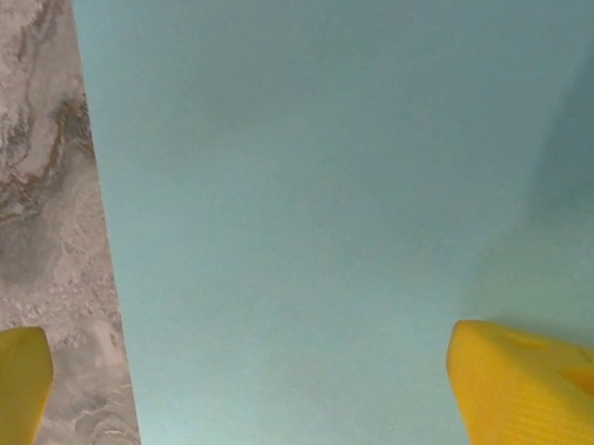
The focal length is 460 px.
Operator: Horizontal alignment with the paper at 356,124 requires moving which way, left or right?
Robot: right
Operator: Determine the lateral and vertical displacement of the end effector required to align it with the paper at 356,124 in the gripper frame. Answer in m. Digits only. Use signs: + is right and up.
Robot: (0.024, 0.038)
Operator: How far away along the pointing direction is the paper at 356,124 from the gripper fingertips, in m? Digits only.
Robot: 0.028
